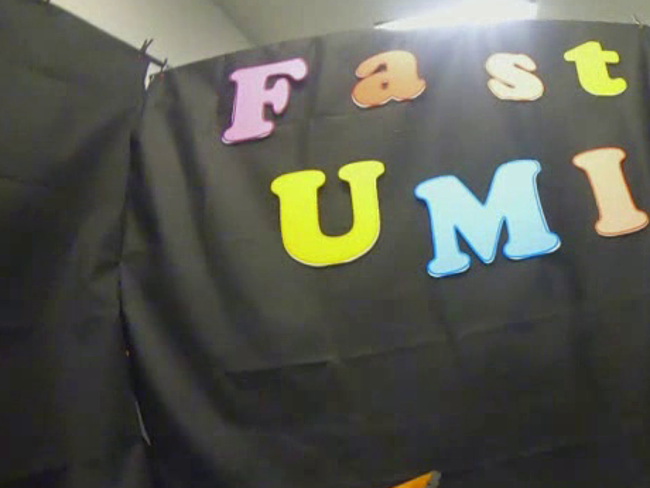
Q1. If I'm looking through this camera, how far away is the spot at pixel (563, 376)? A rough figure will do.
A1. Around 1.0 metres

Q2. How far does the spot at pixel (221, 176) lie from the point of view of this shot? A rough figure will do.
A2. Around 1.4 metres

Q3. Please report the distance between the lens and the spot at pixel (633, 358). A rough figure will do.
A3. Around 1.0 metres

